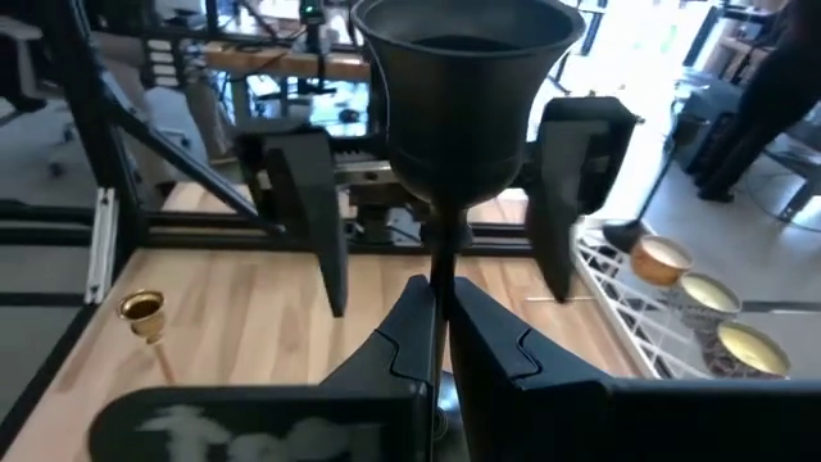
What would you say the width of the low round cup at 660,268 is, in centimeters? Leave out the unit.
6.1
